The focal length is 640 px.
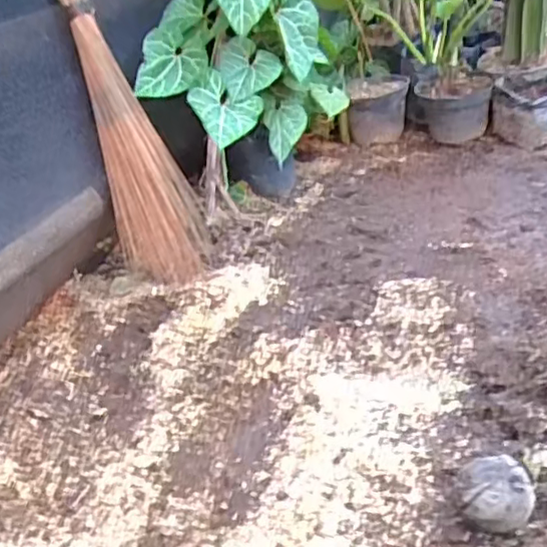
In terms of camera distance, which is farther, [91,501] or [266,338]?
[266,338]

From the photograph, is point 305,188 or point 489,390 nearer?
point 489,390

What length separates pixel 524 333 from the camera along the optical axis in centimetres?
96.2

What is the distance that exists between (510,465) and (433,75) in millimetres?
1216

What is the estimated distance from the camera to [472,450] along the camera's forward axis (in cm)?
78.4

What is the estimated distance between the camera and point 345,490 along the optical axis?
75.1 centimetres

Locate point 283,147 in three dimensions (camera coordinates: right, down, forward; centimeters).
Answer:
(2.1, -27.2, 137.4)

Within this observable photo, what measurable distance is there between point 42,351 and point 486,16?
1731mm

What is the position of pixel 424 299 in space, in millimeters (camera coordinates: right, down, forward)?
(254, 43, 1070)

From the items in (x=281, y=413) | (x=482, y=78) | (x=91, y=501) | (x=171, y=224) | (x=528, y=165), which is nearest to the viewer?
(x=91, y=501)

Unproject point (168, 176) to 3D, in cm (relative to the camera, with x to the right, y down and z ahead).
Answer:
(-18.5, -17.1, 112.2)

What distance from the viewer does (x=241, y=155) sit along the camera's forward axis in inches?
55.72

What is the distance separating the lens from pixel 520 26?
1.947 metres

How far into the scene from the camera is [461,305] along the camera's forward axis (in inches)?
41.00

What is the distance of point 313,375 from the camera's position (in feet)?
3.114

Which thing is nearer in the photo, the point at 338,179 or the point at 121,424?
the point at 121,424

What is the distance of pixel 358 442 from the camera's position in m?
0.820

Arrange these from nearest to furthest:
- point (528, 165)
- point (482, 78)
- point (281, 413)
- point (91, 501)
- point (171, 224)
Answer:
point (91, 501) < point (281, 413) < point (171, 224) < point (528, 165) < point (482, 78)

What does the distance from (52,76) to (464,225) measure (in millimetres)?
826

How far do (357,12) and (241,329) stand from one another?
1178 mm

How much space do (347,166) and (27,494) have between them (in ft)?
3.554

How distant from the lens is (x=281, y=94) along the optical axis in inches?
55.46

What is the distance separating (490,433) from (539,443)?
6.1 cm
